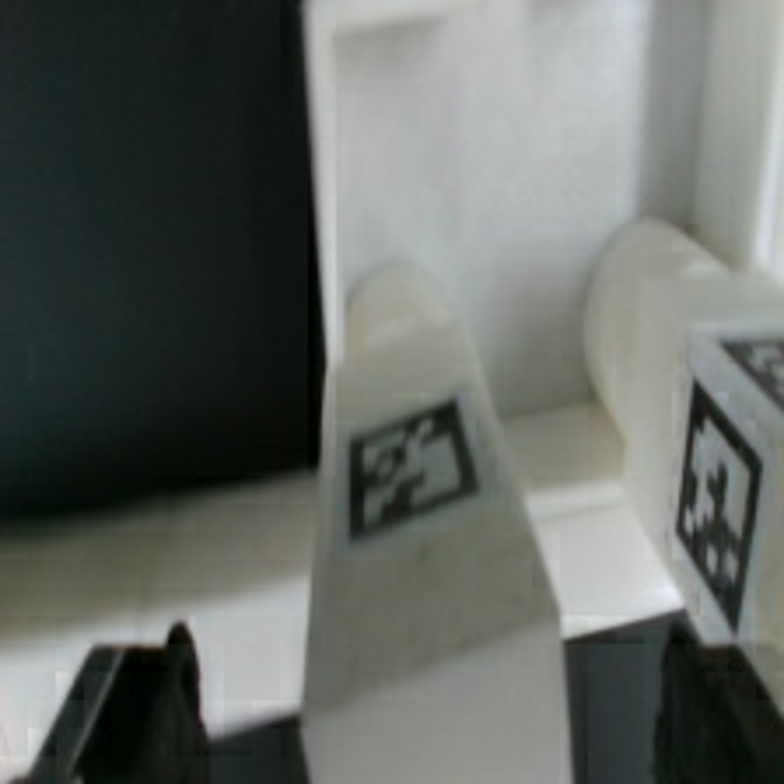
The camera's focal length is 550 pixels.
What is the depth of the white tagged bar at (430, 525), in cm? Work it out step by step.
Real size ≈ 3.2 cm
Opposite edges: (320, 525), (530, 525)
Apparent size = 530 - 320 = 210 px
Depth = focal length × real size / apparent size = 550 × 3.2 / 210 = 8.4 cm
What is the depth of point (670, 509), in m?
0.12
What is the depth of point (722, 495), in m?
0.10
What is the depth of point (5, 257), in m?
0.14
